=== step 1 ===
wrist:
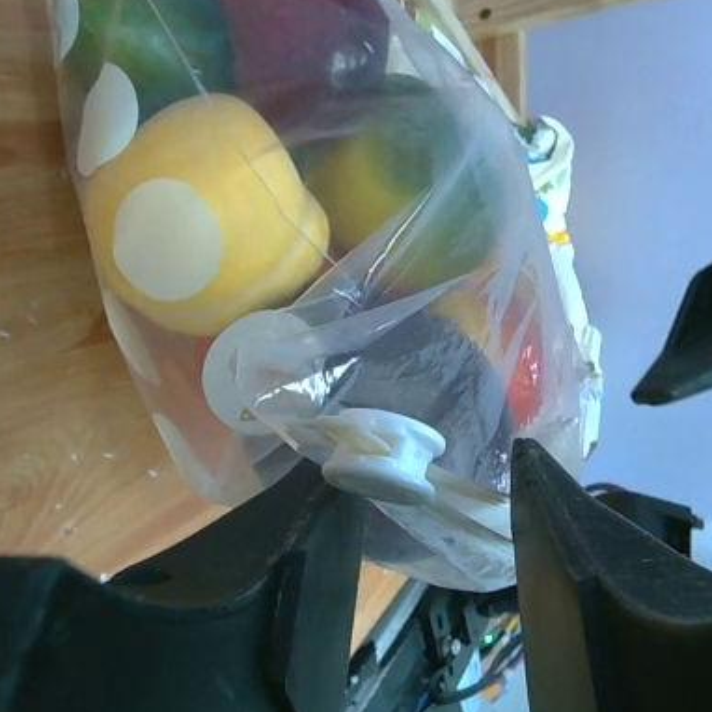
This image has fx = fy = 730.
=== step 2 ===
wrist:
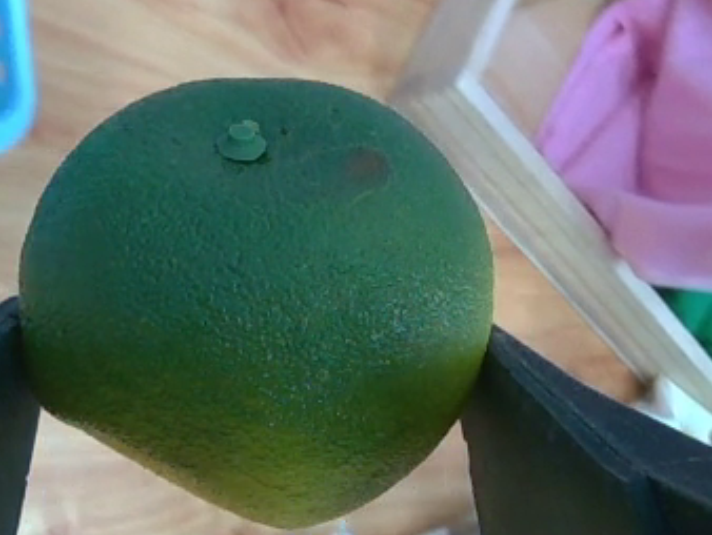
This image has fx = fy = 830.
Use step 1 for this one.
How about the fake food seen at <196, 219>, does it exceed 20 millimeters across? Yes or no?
Yes
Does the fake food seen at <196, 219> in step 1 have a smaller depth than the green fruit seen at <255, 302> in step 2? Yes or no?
No
